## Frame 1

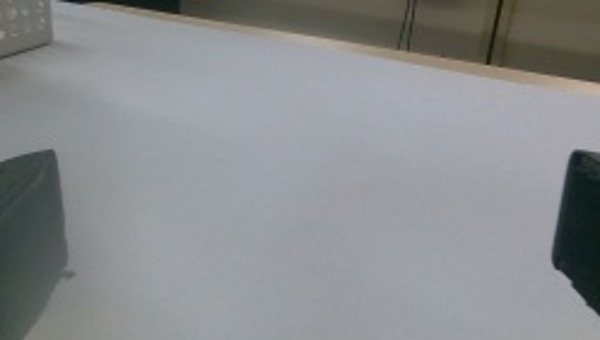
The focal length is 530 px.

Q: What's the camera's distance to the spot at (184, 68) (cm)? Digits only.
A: 43.6
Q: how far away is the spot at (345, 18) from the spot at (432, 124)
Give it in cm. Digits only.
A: 131.8
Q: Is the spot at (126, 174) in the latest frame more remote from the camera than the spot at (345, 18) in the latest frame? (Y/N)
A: N.
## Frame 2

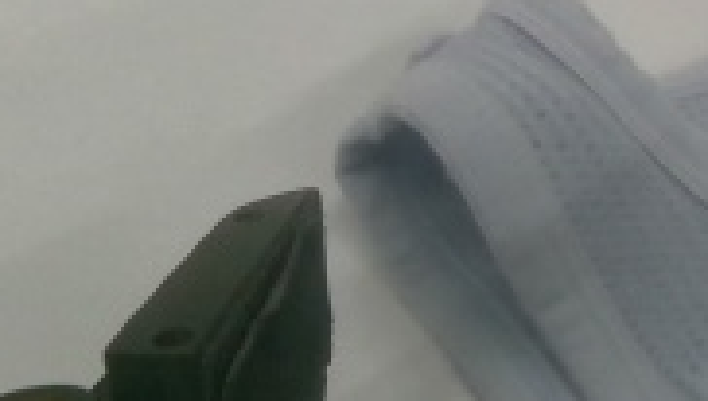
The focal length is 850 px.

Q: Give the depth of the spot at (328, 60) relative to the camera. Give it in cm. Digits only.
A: 18.6
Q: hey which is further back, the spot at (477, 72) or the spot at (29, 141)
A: spot at (29, 141)
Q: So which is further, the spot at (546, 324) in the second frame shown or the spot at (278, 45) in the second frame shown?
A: spot at (278, 45) in the second frame shown
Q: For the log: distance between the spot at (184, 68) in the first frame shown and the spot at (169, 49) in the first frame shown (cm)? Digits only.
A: 5.9
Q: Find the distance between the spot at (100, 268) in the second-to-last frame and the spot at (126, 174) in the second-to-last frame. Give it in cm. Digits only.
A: 7.7
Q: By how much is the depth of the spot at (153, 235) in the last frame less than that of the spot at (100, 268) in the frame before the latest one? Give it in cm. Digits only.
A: 5.6
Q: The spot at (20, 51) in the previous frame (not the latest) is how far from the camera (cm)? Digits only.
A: 45.8
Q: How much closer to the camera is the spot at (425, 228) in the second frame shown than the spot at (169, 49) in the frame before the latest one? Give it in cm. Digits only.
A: 32.0
